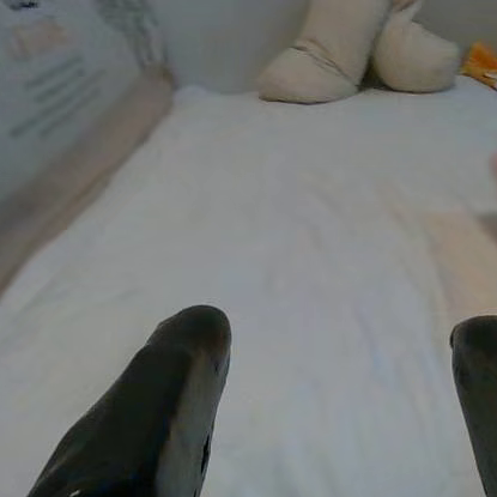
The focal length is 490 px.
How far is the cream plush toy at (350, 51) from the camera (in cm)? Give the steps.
Physical size ≈ 38.5 cm
Opposite edges: (285, 51), (459, 51)
Size in the image = 459 - 285 = 174 px
Distance from the camera = focal length × physical size / size in the image = 490 × 38.5 / 174 = 108.4 cm
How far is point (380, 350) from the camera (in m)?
0.43
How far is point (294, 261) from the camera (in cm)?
55.2
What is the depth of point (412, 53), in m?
1.04
